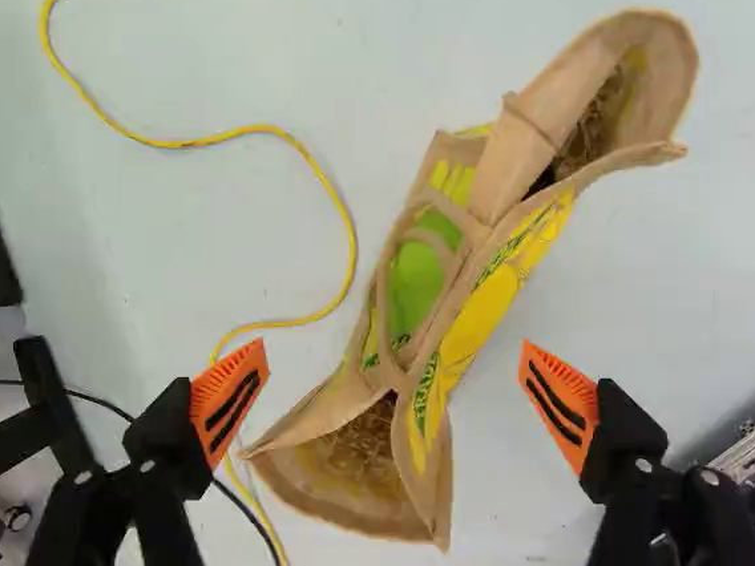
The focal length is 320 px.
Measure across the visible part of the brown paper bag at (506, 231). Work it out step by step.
Real size ≈ 43.6 cm
Opposite edges: (332, 521), (639, 11)
Size in the image = sqrt((639 - 332)^2 + (521 - 11)^2) = 595 px
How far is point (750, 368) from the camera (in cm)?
48.5
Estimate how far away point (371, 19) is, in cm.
45.8
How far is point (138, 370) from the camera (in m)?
0.719
